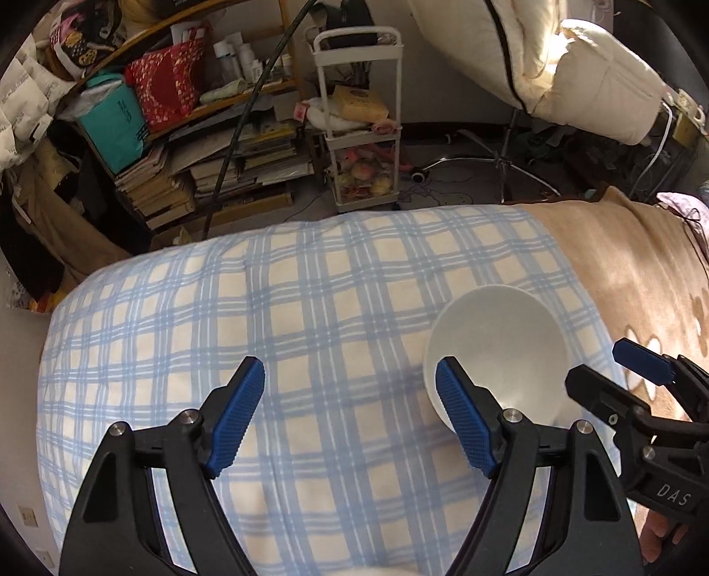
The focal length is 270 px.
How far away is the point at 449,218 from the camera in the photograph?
0.960 ft

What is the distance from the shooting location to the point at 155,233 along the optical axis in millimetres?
811

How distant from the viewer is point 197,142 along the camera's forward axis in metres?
0.69

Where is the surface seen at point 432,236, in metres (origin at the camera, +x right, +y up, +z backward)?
(0.086, 0.055, -0.276)

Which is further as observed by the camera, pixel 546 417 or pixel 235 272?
pixel 235 272

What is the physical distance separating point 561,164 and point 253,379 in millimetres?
1516

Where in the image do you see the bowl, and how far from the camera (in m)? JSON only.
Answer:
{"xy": [496, 355], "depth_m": 0.186}

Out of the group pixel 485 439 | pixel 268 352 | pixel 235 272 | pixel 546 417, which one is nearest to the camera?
pixel 485 439

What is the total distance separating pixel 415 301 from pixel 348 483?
0.16m

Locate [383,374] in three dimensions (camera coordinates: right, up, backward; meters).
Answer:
(0.026, -0.067, -0.205)

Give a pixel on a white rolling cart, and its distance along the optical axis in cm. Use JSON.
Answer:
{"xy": [359, 120], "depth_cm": 57.1}

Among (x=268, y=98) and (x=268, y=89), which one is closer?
(x=268, y=89)

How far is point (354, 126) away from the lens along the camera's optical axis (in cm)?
58.5

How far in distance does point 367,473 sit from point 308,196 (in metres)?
0.89

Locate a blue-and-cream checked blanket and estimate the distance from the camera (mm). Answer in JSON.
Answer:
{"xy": [310, 310], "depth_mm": 237}

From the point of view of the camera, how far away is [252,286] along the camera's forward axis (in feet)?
0.84

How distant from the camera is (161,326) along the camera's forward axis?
0.24 meters

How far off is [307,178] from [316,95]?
34.2cm

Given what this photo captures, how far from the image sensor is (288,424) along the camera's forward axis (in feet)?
0.62

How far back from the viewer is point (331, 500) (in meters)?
0.16
